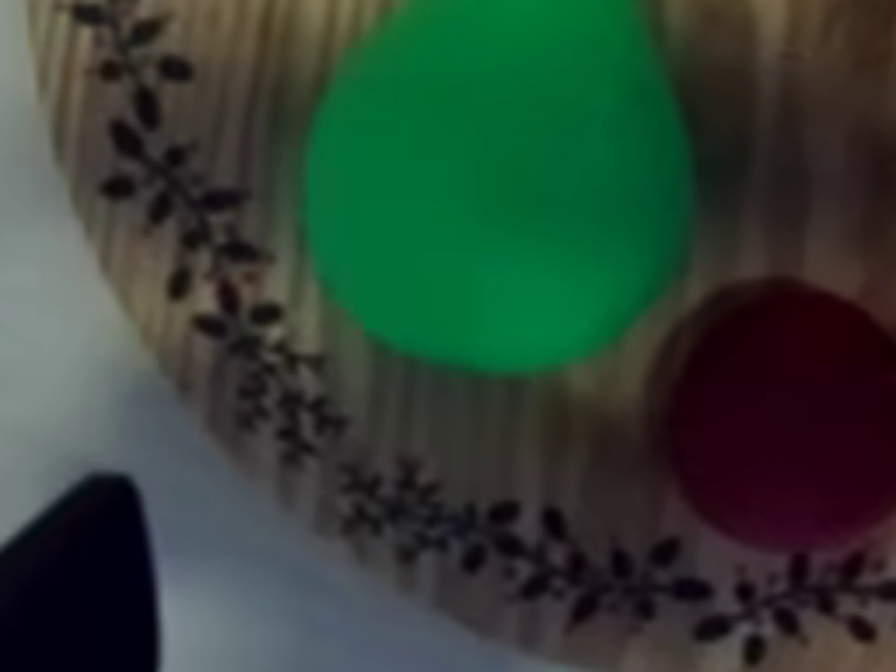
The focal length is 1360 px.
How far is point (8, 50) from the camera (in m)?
0.28
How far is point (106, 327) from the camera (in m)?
0.30
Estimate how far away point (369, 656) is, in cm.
30.8
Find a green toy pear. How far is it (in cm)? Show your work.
Location: (495, 155)
Edge pixels: (305, 182), (668, 88)
Apparent size = sqrt((668 - 305)**2 + (182 - 88)**2) = 375 px
Actual size ~ 6.4 cm
Distance from the camera = focal length * actual size / apparent size = 1360 * 6.4 / 375 = 23.2 cm
